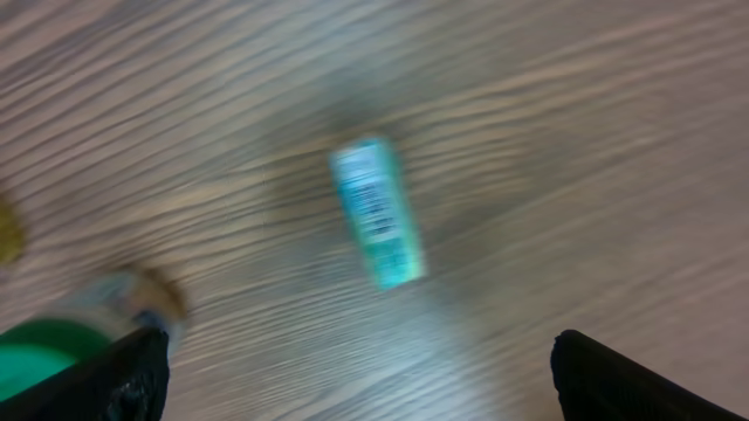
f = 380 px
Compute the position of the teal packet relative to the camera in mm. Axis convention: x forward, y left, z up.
(171, 2, 20)
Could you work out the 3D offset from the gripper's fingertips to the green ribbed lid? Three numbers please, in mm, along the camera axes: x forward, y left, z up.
(62, 136, -22)
